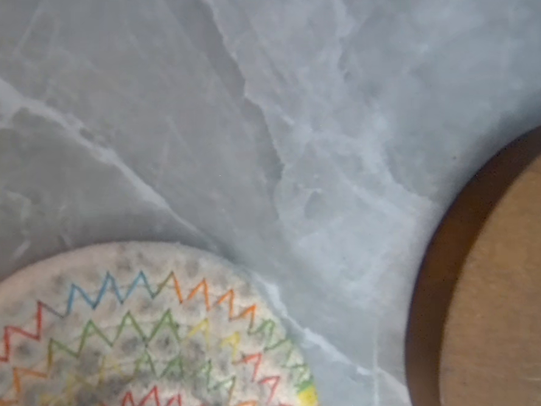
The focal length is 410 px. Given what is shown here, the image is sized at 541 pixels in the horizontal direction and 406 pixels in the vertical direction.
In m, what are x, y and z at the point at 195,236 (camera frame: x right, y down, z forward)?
(-0.018, 0.007, 0.094)

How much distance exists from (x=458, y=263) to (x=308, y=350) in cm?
4.3

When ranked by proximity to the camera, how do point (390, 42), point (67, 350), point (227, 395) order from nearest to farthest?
1. point (67, 350)
2. point (227, 395)
3. point (390, 42)

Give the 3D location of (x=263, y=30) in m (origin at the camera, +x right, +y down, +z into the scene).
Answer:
(-0.003, -0.036, 0.099)

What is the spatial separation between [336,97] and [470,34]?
0.04 meters

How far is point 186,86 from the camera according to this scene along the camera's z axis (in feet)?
0.30

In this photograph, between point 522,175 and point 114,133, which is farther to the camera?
point 522,175

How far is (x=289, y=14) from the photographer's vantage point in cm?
10.2

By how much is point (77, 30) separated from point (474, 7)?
0.10 metres

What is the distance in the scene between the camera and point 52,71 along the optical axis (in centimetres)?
7.6

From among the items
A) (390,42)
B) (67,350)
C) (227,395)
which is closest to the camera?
(67,350)

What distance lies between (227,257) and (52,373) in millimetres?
47

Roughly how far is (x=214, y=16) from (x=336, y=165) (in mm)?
44

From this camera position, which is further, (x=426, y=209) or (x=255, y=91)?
(x=426, y=209)

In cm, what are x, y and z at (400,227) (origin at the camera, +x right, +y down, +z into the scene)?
(3.2, 0.7, 12.5)

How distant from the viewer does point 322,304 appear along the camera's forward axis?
11.4 cm

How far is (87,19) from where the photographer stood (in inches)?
3.11

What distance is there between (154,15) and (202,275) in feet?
0.17

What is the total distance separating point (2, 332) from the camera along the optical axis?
6.9 centimetres

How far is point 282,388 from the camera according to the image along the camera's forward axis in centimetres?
10.4

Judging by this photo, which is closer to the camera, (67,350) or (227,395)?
(67,350)

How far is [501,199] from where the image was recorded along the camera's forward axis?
12.6 centimetres

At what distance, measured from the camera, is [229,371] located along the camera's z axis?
3.77 inches
